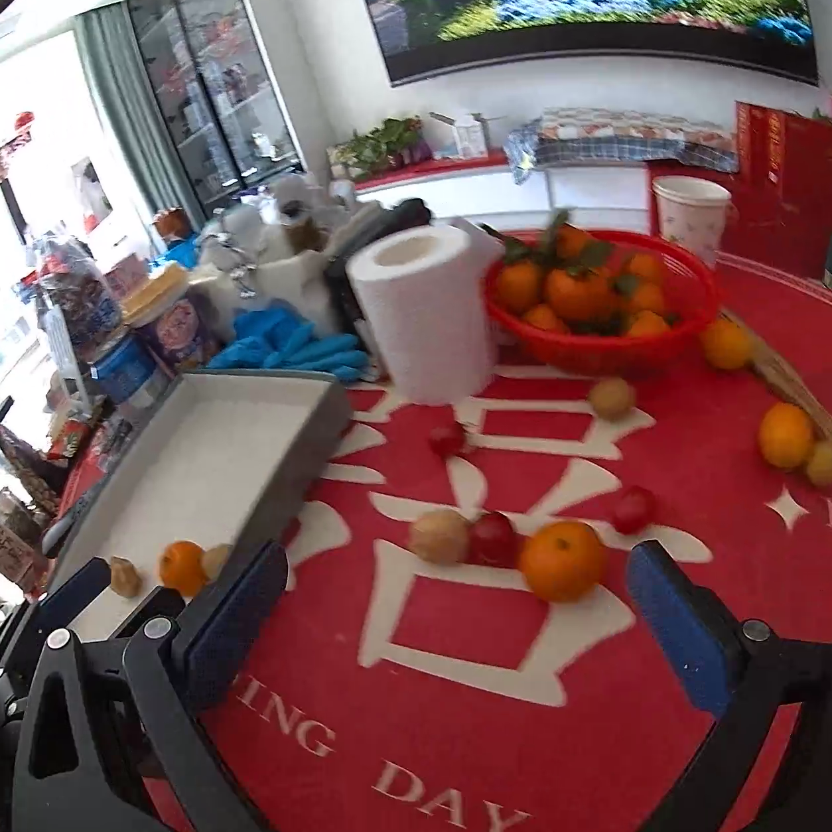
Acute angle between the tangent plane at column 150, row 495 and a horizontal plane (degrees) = 1
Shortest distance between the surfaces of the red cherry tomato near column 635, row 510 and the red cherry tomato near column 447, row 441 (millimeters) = 92
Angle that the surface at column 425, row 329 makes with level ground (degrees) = 90
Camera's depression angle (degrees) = 42
